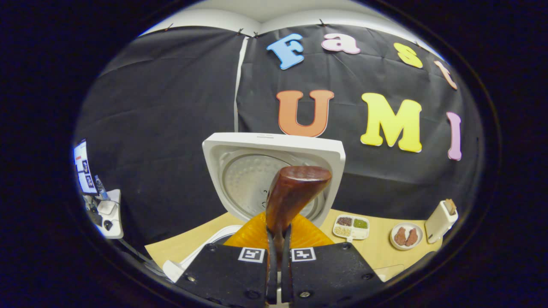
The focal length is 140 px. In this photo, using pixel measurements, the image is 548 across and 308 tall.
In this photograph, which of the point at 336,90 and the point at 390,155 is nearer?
the point at 390,155

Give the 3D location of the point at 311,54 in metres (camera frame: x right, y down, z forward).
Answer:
(0.215, -0.696, 0.589)

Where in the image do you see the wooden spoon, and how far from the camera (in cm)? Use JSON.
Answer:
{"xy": [293, 194], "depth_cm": 7.5}

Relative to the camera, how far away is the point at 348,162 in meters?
0.619

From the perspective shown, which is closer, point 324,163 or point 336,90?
point 324,163

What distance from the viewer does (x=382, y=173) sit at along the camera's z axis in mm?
529

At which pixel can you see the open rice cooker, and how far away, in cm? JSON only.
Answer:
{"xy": [249, 178], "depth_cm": 22.2}

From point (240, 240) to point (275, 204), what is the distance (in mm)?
44

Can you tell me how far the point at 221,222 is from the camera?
1.505 feet

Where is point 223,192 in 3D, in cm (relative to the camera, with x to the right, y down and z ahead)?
(-10.3, 8.0, 24.7)

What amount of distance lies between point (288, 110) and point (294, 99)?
0.238 ft

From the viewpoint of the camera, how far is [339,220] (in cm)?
48.5

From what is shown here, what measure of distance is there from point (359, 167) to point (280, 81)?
0.702 metres

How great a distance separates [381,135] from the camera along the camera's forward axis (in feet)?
1.725

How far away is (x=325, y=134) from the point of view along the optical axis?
655 millimetres

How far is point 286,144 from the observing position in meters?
0.167

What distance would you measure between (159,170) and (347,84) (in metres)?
1.317

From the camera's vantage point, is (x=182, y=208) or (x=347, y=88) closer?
(x=347, y=88)

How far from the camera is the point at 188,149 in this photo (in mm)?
865
